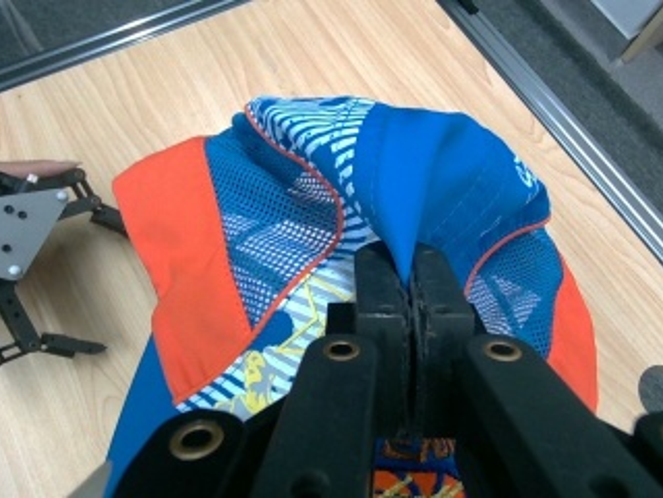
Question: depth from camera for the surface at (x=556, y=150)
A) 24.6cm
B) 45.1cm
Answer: B

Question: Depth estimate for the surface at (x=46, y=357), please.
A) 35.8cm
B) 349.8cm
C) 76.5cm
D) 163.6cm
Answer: A

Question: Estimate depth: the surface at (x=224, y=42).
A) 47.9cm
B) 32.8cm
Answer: A

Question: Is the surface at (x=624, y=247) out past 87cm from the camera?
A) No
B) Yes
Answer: A

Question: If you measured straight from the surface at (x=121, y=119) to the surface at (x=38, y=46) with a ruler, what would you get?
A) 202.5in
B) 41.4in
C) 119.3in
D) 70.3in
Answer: B

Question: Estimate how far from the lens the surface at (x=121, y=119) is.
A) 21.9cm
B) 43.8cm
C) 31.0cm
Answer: B

